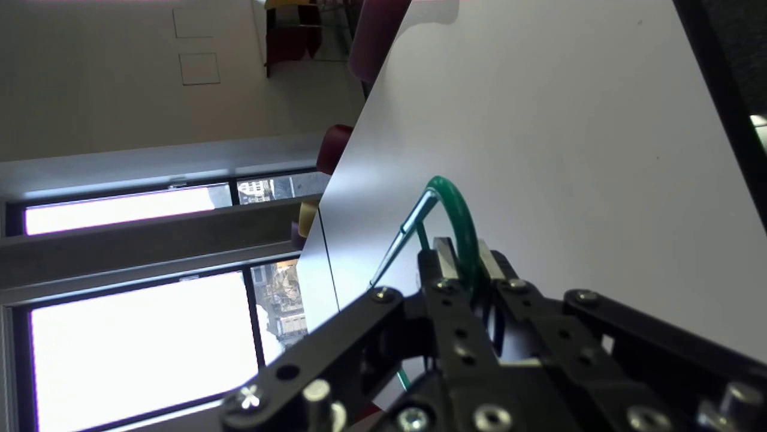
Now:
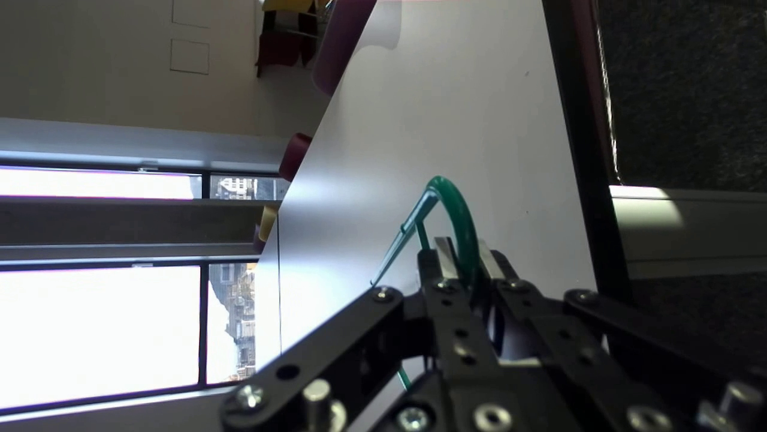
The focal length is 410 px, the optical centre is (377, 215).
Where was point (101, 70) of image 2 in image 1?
[119, 96]
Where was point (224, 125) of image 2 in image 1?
[243, 130]
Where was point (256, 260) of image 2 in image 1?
[297, 256]
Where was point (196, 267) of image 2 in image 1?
[239, 273]
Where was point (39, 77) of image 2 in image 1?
[64, 113]
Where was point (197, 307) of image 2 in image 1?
[246, 309]
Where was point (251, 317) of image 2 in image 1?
[295, 312]
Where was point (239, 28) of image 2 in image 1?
[242, 31]
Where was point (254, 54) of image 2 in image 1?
[262, 54]
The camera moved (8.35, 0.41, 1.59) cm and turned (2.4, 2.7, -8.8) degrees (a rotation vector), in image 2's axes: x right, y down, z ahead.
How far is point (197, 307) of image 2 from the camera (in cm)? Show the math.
In image 1: (246, 309)
Lens distortion: small
With the camera's turn undone = (246, 309) rotated by (-2.4, -2.7, 8.8) degrees = (208, 306)
Disparity in x = 208 - 197 = 11 px
Pixels from centre = 208 - 377 = -169 px
Depth = (focal length * move right - pixels from centre * move ahead) / disparity = (410 * 8.35 - (-169) * 1.59) / 11 = (3423.5 - (-268.71)) / 11 = 3692.21 / 11 = 335.7 cm
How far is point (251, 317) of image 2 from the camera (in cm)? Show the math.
In image 1: (295, 312)
Lens distortion: small
With the camera's turn undone = (295, 312) rotated by (-2.4, -2.7, 8.8) degrees = (258, 316)
Disparity in x = 258 - 251 = 7 px, too small to triangulate
Depth ~ 350.2 cm
